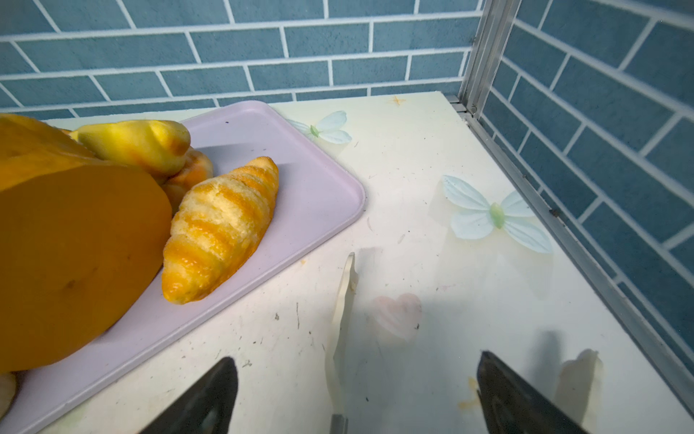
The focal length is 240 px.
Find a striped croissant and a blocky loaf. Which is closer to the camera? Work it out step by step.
Striped croissant: at (221, 229), depth ≈ 18.0 cm
Blocky loaf: at (75, 255), depth ≈ 13.6 cm
Comparison: 13.6 < 18.0
Closer: blocky loaf
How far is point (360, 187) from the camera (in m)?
0.246
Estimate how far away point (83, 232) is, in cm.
13.7
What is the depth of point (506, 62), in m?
0.351
